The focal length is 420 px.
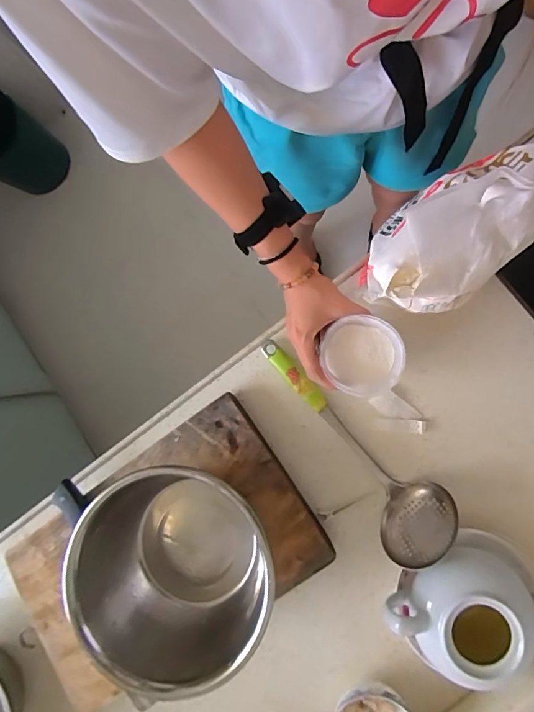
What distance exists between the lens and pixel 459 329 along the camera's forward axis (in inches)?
22.30

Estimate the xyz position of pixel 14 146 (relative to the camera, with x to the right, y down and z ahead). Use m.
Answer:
(-0.714, -0.608, 1.202)

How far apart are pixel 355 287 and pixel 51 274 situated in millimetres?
1612

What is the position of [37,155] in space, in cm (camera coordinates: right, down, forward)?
(-70.0, -62.7, 129.5)

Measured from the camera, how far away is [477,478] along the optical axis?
0.58m

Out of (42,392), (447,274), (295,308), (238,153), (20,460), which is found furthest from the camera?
(42,392)

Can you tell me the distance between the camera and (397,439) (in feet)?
1.95

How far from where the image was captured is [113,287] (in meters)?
2.04

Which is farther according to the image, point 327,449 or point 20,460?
point 20,460

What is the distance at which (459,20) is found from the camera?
293mm

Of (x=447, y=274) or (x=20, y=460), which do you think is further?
(x=20, y=460)

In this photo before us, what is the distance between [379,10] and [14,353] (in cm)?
150.1

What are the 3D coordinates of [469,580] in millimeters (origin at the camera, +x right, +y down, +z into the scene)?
(237, 255, 509)

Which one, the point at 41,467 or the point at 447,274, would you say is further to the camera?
the point at 41,467

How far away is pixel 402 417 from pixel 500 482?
0.522 ft

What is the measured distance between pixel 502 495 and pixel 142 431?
509 mm

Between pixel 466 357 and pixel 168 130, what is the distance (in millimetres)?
469

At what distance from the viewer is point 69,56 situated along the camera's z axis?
259 millimetres

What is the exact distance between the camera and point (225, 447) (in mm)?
593

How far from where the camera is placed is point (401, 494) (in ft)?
1.93

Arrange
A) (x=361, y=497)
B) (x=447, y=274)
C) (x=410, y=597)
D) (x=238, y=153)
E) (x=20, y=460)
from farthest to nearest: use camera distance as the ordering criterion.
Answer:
(x=20, y=460), (x=361, y=497), (x=410, y=597), (x=238, y=153), (x=447, y=274)

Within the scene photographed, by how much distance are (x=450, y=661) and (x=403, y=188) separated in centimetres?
61.9

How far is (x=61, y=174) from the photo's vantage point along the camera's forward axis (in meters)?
1.41
